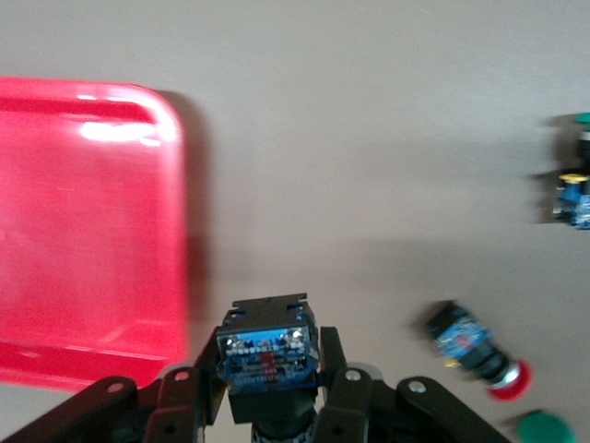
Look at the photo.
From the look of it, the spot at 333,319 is 12.1 inches from the camera.
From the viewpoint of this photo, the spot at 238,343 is 4.9 inches away.
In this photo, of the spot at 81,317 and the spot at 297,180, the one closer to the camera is the spot at 297,180.
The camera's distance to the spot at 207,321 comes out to 12.6 inches.
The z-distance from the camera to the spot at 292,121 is 10.6 inches.
